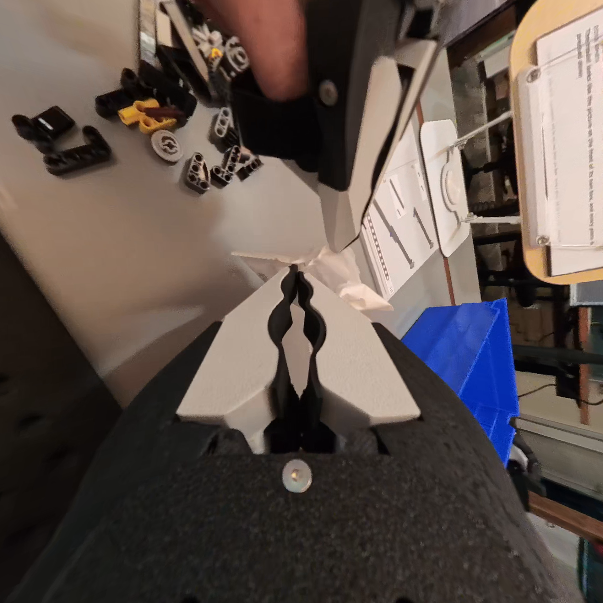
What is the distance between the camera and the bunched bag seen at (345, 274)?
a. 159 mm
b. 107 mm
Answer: a
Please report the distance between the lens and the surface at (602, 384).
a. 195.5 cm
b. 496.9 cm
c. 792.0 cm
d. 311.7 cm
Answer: d
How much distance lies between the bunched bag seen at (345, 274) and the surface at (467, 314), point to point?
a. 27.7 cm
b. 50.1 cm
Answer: a
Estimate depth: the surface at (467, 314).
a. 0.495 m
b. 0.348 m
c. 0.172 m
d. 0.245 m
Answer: b
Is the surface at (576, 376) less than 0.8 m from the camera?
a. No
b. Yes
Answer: a
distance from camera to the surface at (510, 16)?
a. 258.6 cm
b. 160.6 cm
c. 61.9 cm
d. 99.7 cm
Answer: b
